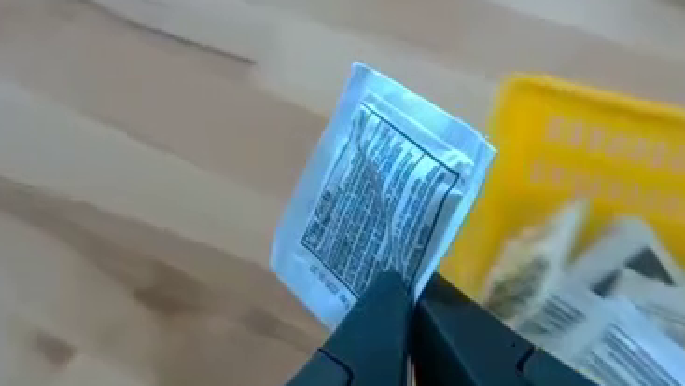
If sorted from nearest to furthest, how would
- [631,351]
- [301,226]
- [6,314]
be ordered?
[301,226]
[631,351]
[6,314]

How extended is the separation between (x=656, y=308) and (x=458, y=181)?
12.5 centimetres

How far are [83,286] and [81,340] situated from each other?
22 mm

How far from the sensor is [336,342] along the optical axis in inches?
3.06

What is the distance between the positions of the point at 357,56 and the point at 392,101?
0.547 feet

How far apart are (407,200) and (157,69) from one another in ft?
0.696

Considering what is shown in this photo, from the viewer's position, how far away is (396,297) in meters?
0.093

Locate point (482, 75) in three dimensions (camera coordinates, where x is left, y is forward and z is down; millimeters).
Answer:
(-63, 270, -52)

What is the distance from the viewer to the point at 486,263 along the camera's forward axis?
0.738ft

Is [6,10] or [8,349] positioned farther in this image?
[6,10]

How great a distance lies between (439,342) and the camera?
0.082 m

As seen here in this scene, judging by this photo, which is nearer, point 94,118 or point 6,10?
point 94,118

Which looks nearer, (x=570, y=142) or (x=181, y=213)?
(x=570, y=142)

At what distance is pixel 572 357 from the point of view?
169mm

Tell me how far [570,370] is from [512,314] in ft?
0.399

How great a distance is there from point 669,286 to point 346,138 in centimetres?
13.4

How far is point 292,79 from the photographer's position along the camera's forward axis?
0.280 m

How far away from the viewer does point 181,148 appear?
0.270 meters

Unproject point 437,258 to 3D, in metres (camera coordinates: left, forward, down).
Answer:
(-0.016, 0.104, 0.011)

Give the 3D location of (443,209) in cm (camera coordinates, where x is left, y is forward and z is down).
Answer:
(-1.8, 10.6, 0.3)

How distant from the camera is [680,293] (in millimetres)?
197

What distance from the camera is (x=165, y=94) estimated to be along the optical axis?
0.931ft

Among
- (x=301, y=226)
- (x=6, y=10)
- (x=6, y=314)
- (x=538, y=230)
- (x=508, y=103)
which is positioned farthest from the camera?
(x=6, y=10)
